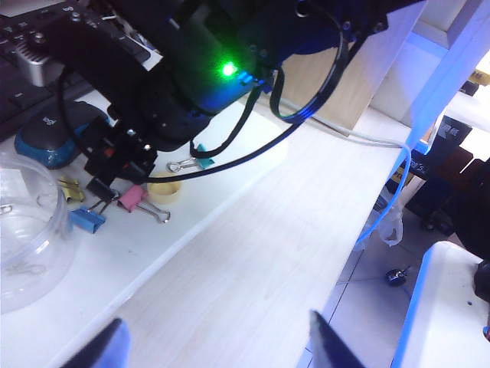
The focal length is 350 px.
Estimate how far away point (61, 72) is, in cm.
23.5
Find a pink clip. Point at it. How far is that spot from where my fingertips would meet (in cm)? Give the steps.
Where the fingertips would meet: at (217, 324), depth ~ 9.5 cm
Pink clip: at (130, 199), depth ~ 32.9 cm
Forward = object depth - fingertip depth = 32.9 - 9.5 = 23.4 cm
Right of the fingertips ~ -10.5 cm
Down from the fingertips ~ -2.4 cm
Straight-line distance = sqrt(forward**2 + right**2 + down**2) = sqrt(23.4**2 + (-10.5)**2 + (-2.4)**2) = 25.8 cm
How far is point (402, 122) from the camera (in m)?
0.649
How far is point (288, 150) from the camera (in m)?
0.528
